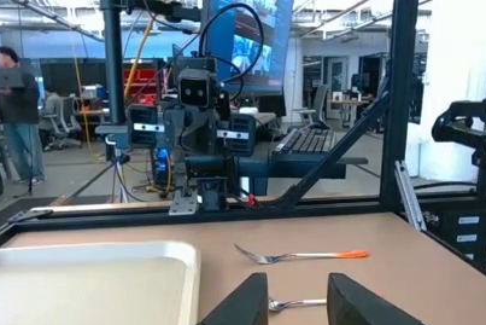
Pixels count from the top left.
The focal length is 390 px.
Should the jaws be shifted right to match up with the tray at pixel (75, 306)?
No.
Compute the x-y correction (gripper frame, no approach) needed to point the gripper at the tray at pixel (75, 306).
Left by 0.236 m, then down by 0.200 m.
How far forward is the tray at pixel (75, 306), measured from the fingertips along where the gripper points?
Around 0.306 m.
